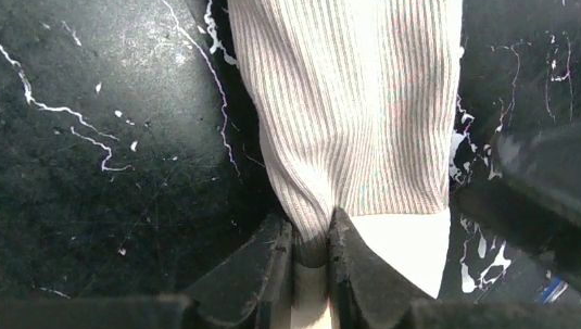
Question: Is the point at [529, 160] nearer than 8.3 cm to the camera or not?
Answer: No

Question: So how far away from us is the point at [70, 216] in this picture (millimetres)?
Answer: Depth: 117 mm.

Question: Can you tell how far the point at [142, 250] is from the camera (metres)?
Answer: Approximately 0.131 m.

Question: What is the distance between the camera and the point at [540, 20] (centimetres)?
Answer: Looks like 19.7 cm.

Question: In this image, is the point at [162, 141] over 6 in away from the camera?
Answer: No

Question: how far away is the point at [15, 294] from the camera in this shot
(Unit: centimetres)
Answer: 11.6 cm, roughly.

